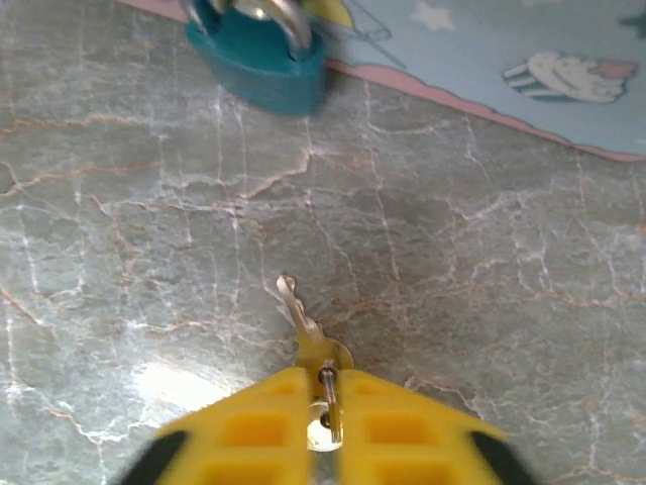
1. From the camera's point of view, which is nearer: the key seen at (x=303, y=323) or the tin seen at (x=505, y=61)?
the tin
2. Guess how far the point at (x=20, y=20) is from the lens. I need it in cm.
10 centimeters
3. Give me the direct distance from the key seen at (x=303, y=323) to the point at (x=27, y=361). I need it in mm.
75 millimeters
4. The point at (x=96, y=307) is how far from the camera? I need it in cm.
10 centimeters
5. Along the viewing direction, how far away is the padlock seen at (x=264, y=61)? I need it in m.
0.07 meters
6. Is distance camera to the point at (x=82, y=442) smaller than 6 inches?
yes
